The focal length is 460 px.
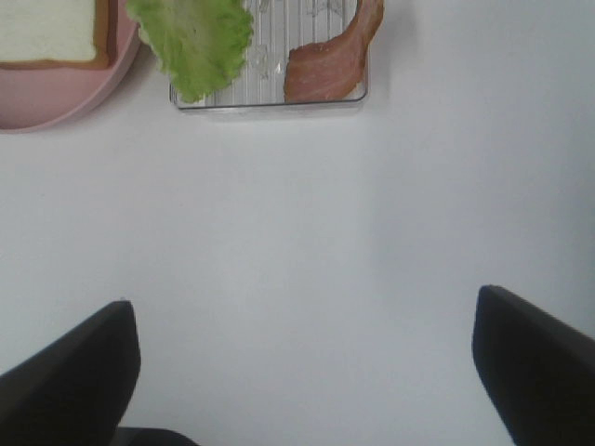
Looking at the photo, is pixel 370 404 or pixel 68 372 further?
pixel 370 404

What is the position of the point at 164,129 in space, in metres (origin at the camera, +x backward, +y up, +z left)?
(-0.365, 0.060, 0.104)

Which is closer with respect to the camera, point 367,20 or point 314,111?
point 367,20

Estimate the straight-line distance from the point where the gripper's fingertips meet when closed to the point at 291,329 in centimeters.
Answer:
22.9

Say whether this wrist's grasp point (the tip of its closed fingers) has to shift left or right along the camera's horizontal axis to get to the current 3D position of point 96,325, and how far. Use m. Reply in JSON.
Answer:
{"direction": "left", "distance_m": 0.043}

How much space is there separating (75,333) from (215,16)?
0.29 metres

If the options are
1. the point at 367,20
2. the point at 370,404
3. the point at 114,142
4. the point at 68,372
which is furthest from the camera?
the point at 114,142

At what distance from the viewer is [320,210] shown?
34.5 centimetres

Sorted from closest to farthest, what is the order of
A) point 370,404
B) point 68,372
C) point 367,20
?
point 68,372, point 367,20, point 370,404

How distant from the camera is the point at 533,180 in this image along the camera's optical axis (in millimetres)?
327

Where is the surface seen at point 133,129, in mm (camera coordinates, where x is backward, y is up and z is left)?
(-369, 60, 129)

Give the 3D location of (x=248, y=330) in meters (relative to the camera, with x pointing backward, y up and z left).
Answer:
(-0.346, -0.092, 0.036)

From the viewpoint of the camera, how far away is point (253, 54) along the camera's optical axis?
359mm

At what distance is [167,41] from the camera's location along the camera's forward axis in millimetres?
296

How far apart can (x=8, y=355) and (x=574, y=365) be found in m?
0.41

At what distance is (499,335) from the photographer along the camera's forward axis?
0.349 ft

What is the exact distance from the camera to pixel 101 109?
1.224ft

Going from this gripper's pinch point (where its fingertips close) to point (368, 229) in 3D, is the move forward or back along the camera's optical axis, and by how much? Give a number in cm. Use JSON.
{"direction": "forward", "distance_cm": 21.9}

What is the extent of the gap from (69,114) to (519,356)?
1.103 feet

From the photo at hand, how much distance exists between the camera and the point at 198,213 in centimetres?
35.7

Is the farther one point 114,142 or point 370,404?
point 114,142

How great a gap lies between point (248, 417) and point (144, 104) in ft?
0.82

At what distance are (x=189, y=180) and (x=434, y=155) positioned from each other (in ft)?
0.61

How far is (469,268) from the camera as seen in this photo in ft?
1.08

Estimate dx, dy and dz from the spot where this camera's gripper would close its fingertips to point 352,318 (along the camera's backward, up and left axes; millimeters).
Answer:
(-216, -50, -40)

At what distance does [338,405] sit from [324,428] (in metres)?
0.02

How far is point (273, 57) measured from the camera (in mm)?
357
